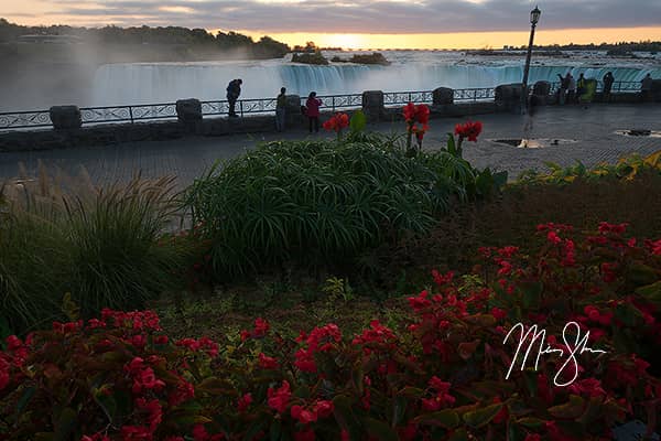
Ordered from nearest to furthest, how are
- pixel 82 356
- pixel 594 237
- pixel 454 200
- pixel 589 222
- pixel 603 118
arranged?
1. pixel 82 356
2. pixel 594 237
3. pixel 589 222
4. pixel 454 200
5. pixel 603 118

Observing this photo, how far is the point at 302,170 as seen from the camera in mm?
5238

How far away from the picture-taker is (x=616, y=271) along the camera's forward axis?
2508 millimetres

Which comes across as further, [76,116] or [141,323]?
[76,116]

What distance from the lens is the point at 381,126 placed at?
16891 millimetres

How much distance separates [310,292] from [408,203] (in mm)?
1469

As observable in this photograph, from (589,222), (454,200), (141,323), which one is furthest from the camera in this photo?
(454,200)

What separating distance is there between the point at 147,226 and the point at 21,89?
5884 cm

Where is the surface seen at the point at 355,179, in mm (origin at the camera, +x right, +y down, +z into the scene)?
(257, -429, 5312)

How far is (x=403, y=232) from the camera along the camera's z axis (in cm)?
504

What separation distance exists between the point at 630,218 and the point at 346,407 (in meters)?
4.31

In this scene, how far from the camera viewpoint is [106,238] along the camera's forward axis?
4.14 m

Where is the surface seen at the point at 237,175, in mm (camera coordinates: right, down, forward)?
(-960, -460, 5277)

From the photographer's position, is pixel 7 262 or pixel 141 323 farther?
pixel 7 262

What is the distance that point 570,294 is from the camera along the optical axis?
2.45 m

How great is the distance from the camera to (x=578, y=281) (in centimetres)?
258

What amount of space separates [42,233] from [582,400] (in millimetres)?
3918

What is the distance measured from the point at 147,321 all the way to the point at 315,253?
9.10 feet

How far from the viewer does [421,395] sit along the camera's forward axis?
1.73 meters

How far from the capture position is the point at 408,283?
4539 millimetres

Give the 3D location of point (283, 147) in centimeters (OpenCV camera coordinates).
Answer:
(-55, -86, 603)

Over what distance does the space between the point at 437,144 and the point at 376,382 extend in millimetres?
12332

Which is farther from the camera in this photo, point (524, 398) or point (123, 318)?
point (123, 318)
